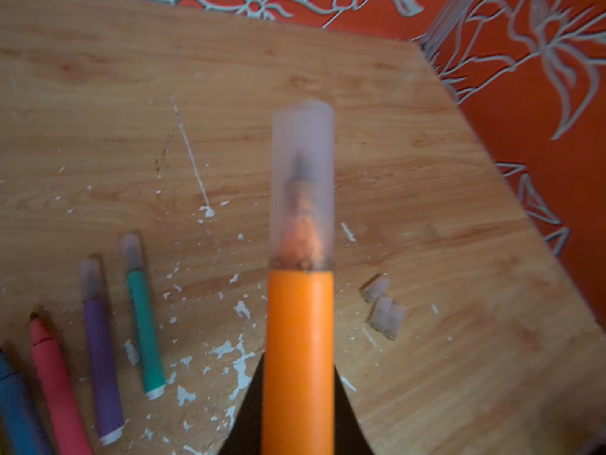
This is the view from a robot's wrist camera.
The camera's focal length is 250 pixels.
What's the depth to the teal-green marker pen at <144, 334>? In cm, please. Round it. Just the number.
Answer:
21
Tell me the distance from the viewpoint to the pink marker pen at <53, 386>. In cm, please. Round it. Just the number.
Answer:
18
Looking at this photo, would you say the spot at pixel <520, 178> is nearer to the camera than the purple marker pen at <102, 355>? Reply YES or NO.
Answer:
NO
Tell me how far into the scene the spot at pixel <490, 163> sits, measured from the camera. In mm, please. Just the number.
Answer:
514
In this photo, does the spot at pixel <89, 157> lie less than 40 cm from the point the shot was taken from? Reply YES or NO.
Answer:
YES
